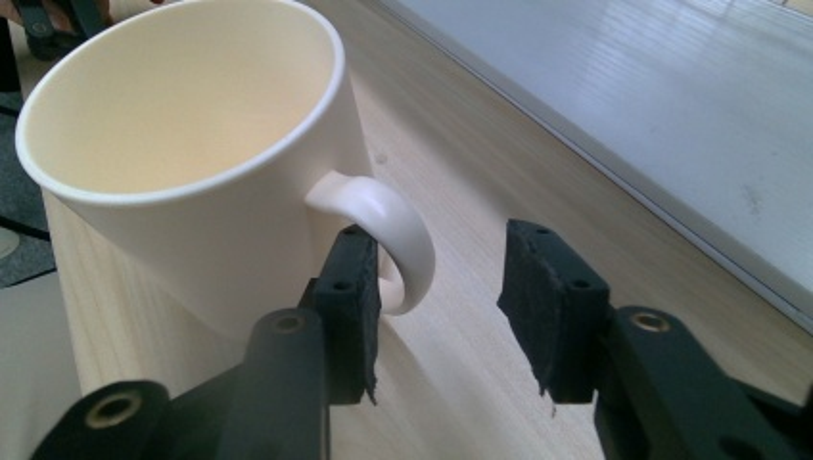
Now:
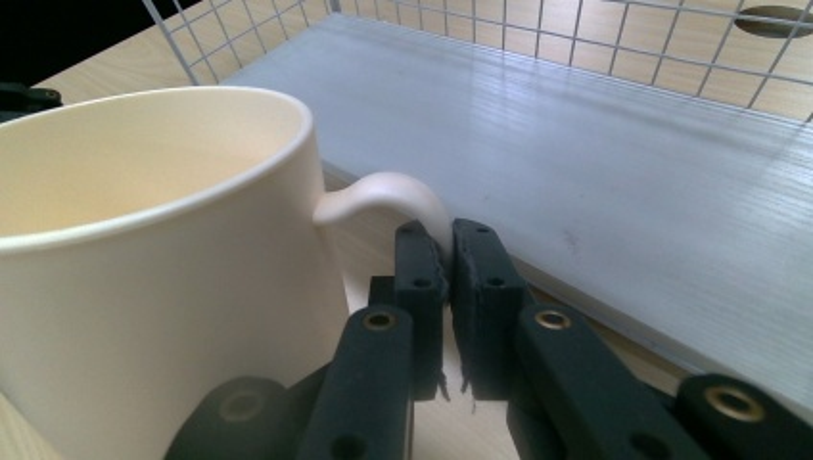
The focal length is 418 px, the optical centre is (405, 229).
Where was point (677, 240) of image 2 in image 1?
out of view
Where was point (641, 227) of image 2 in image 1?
out of view
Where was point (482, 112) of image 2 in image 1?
[659, 37]
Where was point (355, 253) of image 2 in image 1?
[484, 157]
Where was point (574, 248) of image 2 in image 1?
[754, 207]
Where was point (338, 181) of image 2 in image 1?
[474, 79]
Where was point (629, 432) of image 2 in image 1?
on the gripper
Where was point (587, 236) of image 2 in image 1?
[773, 198]
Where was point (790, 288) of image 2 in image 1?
out of view
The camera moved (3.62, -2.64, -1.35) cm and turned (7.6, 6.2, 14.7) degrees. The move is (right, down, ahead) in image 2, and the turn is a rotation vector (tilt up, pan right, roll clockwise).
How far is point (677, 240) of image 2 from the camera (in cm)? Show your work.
In image 1: out of view, so can't triangulate
Depth ≈ 18.1 cm
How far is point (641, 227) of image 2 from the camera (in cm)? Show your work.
In image 1: out of view, so can't triangulate
Depth ≈ 18.8 cm
